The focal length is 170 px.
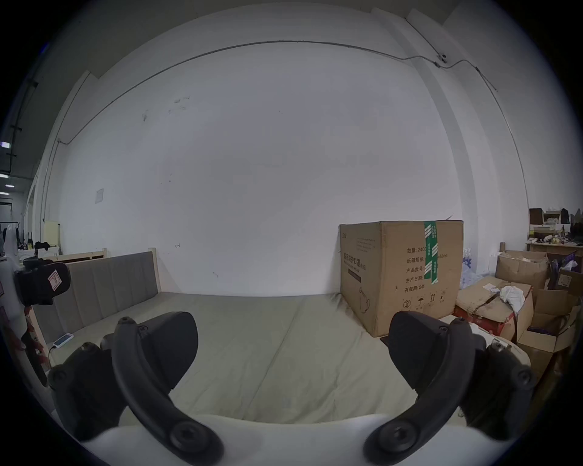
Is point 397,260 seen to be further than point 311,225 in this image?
No

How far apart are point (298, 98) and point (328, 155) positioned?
1.987 ft

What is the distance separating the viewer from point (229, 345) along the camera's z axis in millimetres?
587

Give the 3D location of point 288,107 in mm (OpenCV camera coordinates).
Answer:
(-22, -1037, 1178)

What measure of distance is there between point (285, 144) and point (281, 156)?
0.334ft

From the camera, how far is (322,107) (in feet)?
3.859

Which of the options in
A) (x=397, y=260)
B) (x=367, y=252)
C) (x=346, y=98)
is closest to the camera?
(x=397, y=260)

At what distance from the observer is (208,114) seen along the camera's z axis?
1.176 meters

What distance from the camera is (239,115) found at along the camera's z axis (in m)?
1.179

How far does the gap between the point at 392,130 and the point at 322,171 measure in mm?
815

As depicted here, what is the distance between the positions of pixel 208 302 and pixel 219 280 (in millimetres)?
200

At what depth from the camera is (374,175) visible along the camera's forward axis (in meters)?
1.191

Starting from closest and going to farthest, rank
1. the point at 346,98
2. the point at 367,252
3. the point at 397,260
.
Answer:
the point at 397,260 < the point at 367,252 < the point at 346,98

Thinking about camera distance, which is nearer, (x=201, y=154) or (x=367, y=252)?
(x=367, y=252)

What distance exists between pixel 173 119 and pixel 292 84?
1183 millimetres

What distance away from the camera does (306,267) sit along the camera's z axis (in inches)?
47.50

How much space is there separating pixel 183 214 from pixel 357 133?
1538mm

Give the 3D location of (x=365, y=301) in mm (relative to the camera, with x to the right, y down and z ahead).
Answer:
(353, 327, 735)

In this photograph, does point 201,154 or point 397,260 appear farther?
point 201,154

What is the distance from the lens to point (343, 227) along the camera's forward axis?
111.0 cm

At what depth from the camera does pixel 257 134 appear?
3.881ft

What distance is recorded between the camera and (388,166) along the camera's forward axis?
1189 millimetres

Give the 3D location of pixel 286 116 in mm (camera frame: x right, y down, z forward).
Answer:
(-40, -939, 1179)
